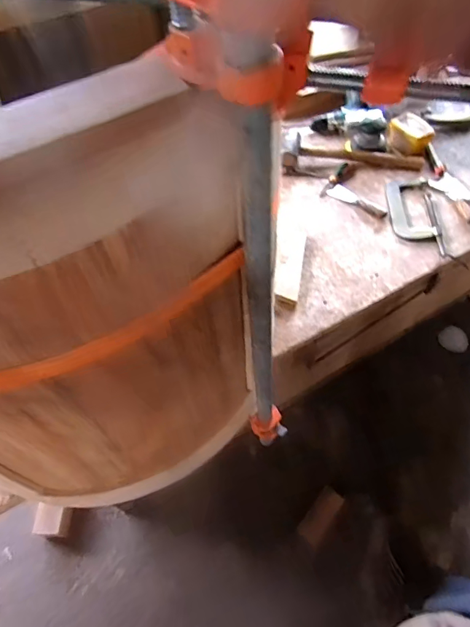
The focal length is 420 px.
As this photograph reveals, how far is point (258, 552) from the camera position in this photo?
1270 mm

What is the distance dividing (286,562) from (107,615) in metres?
0.562

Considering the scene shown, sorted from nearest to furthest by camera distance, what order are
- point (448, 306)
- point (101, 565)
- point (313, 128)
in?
point (313, 128) < point (101, 565) < point (448, 306)

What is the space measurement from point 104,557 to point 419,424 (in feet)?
3.725

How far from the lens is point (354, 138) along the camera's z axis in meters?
1.083

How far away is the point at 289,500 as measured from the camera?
1.312 metres

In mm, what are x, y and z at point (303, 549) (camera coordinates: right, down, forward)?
(205, 701, 1257)

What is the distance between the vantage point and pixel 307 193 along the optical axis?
104.2cm

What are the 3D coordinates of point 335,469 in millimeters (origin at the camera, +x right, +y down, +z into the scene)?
(329, 507, 1375)

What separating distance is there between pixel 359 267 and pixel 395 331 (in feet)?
2.542

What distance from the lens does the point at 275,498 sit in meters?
1.306

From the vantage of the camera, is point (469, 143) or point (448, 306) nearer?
point (469, 143)

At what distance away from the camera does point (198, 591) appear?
50.44 inches

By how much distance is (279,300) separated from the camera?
0.876 metres

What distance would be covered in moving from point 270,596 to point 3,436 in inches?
43.61

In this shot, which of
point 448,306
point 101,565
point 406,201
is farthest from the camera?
point 448,306

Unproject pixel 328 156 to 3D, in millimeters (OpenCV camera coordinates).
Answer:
(251, -422, 1131)

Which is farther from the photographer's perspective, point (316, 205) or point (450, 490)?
point (450, 490)

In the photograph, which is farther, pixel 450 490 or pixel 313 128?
pixel 450 490

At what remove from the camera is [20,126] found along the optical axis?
0.752 feet

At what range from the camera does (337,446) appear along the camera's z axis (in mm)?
1401

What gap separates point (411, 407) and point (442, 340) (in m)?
0.341

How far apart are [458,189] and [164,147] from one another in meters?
0.983
